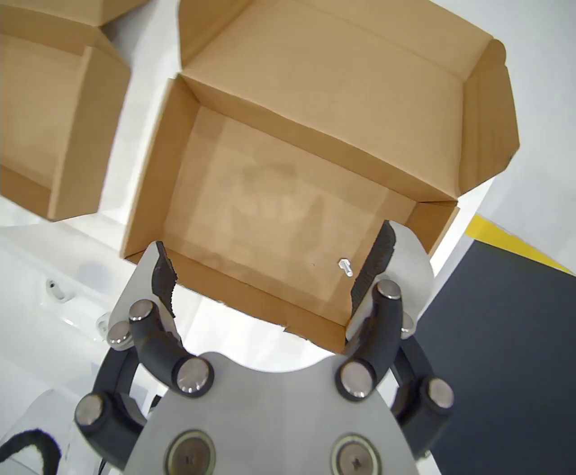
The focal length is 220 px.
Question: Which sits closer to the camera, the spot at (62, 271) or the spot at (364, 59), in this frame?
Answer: spot at (364, 59)

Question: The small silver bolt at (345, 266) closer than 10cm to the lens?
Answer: no

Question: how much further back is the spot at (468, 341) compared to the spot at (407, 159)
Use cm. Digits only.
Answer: 54.7

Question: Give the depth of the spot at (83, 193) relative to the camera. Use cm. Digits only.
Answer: 28.5

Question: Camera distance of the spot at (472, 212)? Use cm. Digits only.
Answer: 26.8

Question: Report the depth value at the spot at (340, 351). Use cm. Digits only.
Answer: 25.9

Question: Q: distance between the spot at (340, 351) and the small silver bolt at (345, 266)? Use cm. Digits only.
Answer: 10.4

